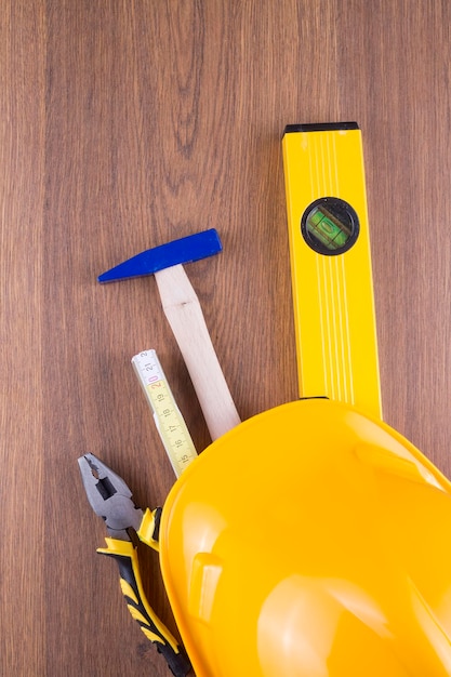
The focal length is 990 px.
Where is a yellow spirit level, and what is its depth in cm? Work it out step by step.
Pixel: (332, 265)
Edge pixels: (319, 124), (343, 401)
Size in the image = sqrt((343 - 319)**2 + (401 - 124)**2) = 278 px
Actual size ~ 17.1 cm
Depth = focal length * actual size / size in the image = 990 * 17.1 / 278 = 60.9 cm
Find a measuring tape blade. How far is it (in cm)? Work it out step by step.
Pixel: (164, 411)
Edge pixels: (143, 350), (186, 466)
Size in the image = sqrt((186 - 143)**2 + (466 - 350)**2) = 124 px
Actual size ~ 7.4 cm
Depth = focal length * actual size / size in the image = 990 * 7.4 / 124 = 59.1 cm
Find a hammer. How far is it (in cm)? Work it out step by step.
Pixel: (187, 319)
Edge pixels: (161, 246), (226, 432)
Size in the image = sqrt((226 - 161)**2 + (432 - 246)**2) = 197 px
Actual size ~ 12.0 cm
Depth = focal length * actual size / size in the image = 990 * 12.0 / 197 = 60.3 cm
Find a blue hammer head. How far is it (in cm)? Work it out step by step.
Pixel: (167, 256)
Edge pixels: (97, 278), (219, 239)
Size in the image = sqrt((219 - 97)**2 + (278 - 239)**2) = 128 px
Actual size ~ 7.8 cm
Depth = focal length * actual size / size in the image = 990 * 7.8 / 128 = 60.3 cm
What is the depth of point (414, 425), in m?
0.620
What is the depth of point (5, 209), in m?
0.615
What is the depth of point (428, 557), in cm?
48.7
